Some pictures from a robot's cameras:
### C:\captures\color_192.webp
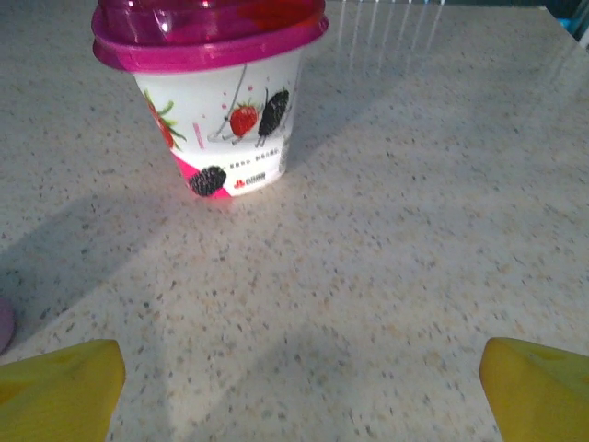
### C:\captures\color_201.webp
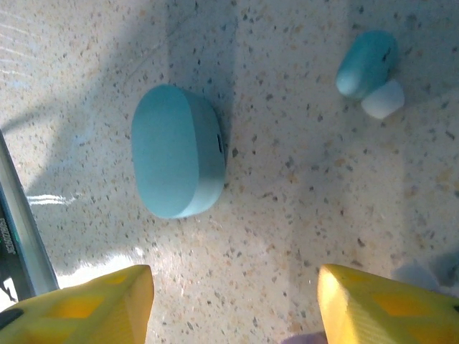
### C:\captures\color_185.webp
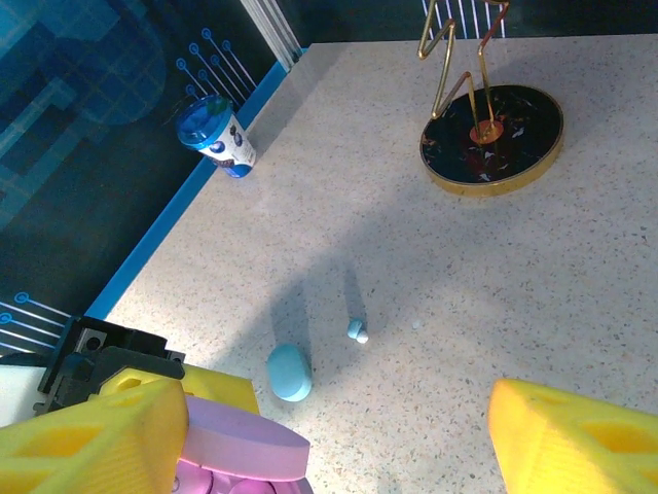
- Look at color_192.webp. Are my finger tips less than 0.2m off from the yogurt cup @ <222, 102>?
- yes
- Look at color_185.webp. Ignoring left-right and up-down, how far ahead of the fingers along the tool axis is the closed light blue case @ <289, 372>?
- The closed light blue case @ <289, 372> is 0.245m ahead.
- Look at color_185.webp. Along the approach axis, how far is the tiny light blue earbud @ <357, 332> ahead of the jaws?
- The tiny light blue earbud @ <357, 332> is 0.267m ahead.
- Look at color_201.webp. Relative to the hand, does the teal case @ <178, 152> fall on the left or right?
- The answer is left.
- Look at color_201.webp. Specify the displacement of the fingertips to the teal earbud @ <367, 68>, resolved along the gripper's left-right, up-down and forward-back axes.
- It needs 0.041m to the right, 0.064m up and 0.023m forward.
